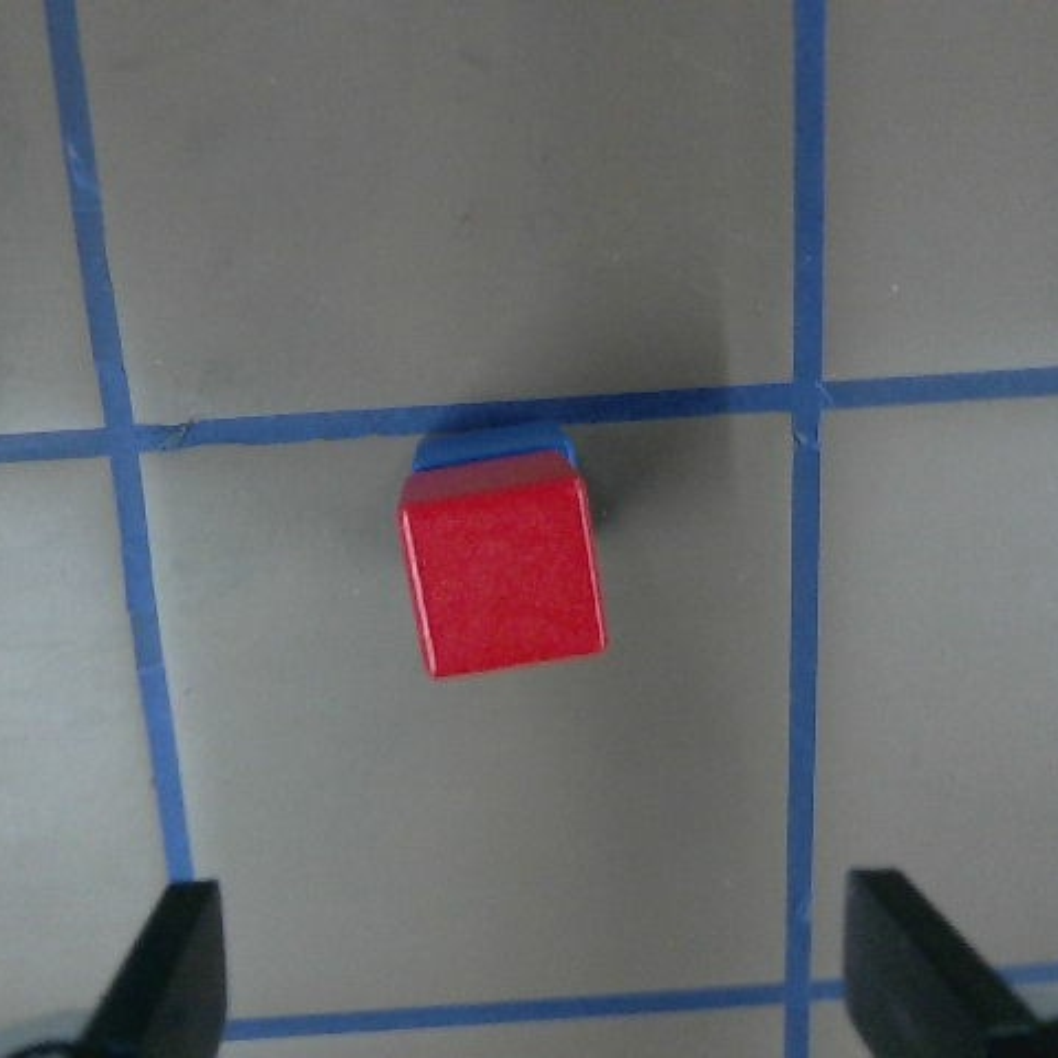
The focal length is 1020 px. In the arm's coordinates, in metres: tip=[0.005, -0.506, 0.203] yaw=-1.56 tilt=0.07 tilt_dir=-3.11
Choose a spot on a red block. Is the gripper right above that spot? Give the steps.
Red block: pixel (499, 538)
Where the gripper would land: (497, 678)
Gap right in the image: about 0.001 m
Gap up in the image: about 0.039 m
Image right, in the arm's axes = (cos(yaw), sin(yaw)) = (cos(-1.56), sin(-1.56)) = (0.011, -1.000)
Image up, in the arm's axes = (-sin(yaw), cos(yaw)) = (1.000, 0.011)
Move = gap right * image right + gap up * image up = 0.001 * (0.011, -1.000) + 0.039 * (1.000, 0.011) = (0.039, -0.001) m
Goal = tip + move = (0.005, -0.506) + (0.039, -0.001) = (0.044, -0.507) m
Distance to move = sqrt(0.039^2 + (-0.001)^2) = 0.039 m
Lined up (within 0.02 m)? 0.039 >= 0.02, so no
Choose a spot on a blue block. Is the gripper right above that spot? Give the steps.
Blue block: pixel (444, 450)
Where the gripper would land: (497, 678)
Gap right in the image: about -0.013 m
Gap up in the image: about 0.057 m
Image right, in the arm's axes = (cos(yaw), sin(yaw)) = (cos(-1.56), sin(-1.56)) = (0.011, -1.000)
Image up, in the arm's axes = (-sin(yaw), cos(yaw)) = (1.000, 0.011)
Move = gap right * image right + gap up * image up = -0.013 * (0.011, -1.000) + 0.057 * (1.000, 0.011) = (0.057, 0.014) m
Goal = tip + move = (0.005, -0.506) + (0.057, 0.014) = (0.062, -0.492) m
Distance to move = sqrt(0.057^2 + 0.014^2) = 0.059 m
Lined up (within 0.02 m)? 0.059 >= 0.02, so no
